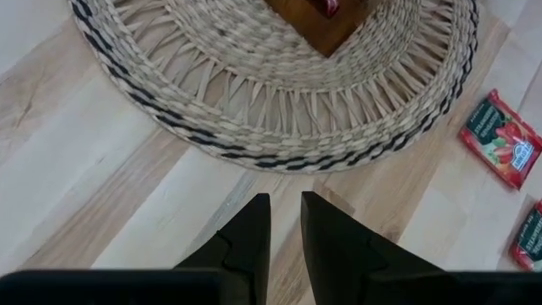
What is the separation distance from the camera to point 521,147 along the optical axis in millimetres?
306

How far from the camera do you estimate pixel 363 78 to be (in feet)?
0.925

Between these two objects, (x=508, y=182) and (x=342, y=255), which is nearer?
(x=342, y=255)

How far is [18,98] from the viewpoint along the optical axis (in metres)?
0.213

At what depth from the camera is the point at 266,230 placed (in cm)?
8.3

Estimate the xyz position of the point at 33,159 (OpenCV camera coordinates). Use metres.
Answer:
(-0.158, 0.005, 0.208)

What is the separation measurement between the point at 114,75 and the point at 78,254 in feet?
0.409

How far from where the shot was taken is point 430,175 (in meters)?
0.282

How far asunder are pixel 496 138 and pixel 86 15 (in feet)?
1.181

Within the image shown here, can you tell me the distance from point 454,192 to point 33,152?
0.328 meters

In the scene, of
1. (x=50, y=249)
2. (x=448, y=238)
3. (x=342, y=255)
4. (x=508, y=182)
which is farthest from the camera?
(x=508, y=182)

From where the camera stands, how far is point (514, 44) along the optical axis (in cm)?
33.9

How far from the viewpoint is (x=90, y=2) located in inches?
9.20

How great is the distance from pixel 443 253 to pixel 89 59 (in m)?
0.315

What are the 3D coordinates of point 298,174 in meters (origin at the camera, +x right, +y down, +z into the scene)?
(0.021, 0.017, 0.252)

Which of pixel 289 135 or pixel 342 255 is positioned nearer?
pixel 342 255

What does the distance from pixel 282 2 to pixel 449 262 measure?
252mm

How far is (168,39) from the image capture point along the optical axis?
0.244 metres

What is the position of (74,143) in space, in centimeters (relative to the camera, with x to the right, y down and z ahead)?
(-13.5, -0.6, 21.6)

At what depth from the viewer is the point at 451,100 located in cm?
29.9

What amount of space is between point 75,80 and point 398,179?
261 mm

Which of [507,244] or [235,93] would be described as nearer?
[235,93]

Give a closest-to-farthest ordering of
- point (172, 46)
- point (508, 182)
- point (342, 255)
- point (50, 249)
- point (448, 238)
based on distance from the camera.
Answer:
point (342, 255) → point (50, 249) → point (172, 46) → point (448, 238) → point (508, 182)
